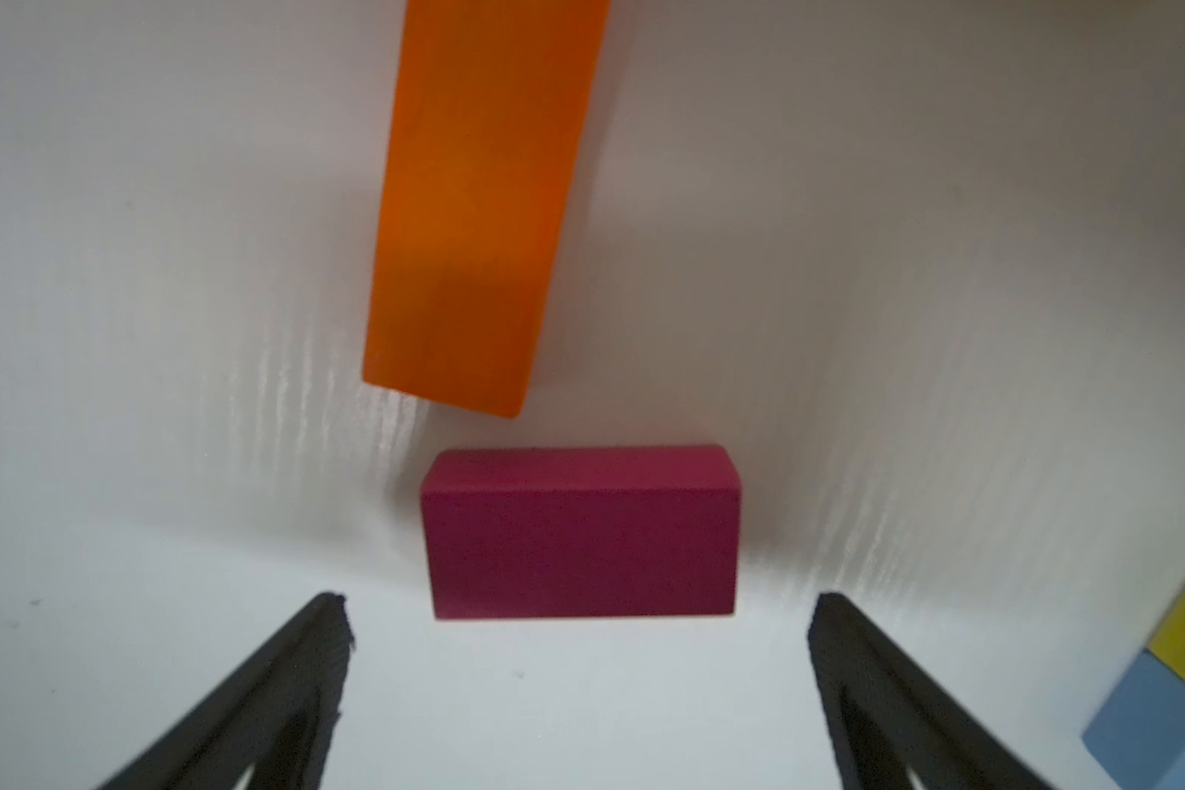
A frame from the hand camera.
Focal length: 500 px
Query: Need to know how long the small magenta rectangular block at (579, 531) is before moving on. Give it in m.
Result: 0.060
Query: Find the depth of the white counter at (83, 366). Give it in m.
Result: 0.100
Query: How much distance separates the camera from the long orange bar at (484, 158) (m)?
Result: 0.082
